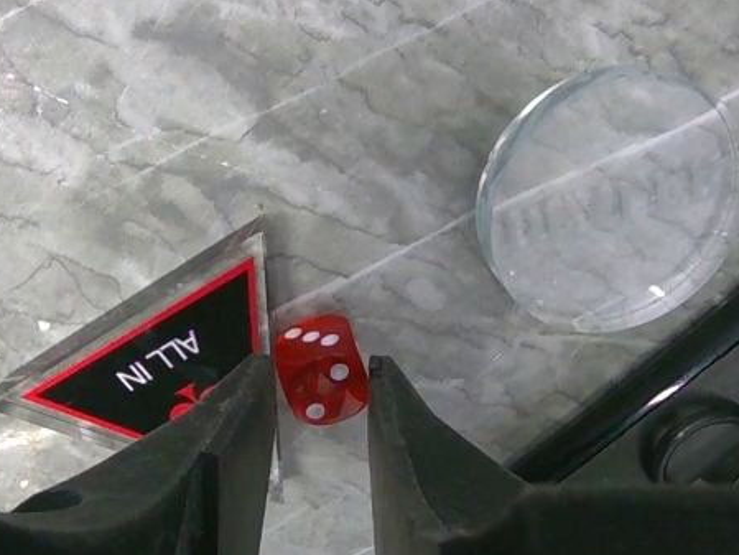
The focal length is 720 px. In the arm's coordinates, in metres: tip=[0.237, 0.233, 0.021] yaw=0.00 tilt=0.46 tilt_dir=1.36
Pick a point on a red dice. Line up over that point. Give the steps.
Red dice: pixel (320, 366)
Where the gripper would land: (315, 349)
Gap right in the image ≈ 0.001 m
Gap up in the image ≈ -0.004 m
Image right, in the arm's axes = (cos(yaw), sin(yaw)) = (cos(0.00), sin(0.00)) = (1.000, 0.000)
Image up, in the arm's axes = (-sin(yaw), cos(yaw)) = (0.000, 1.000)
Move = gap right * image right + gap up * image up = 0.001 * (1.000, 0.000) + (-0.004) * (0.000, 1.000) = (0.001, -0.004) m
Goal = tip + move = (0.237, 0.233) + (0.001, -0.004) = (0.238, 0.229) m
Distance to move = sqrt(0.001^2 + (-0.004)^2) = 0.004 m
Lined up already (within 0.02 m)? 0.004 < 0.02, so yes
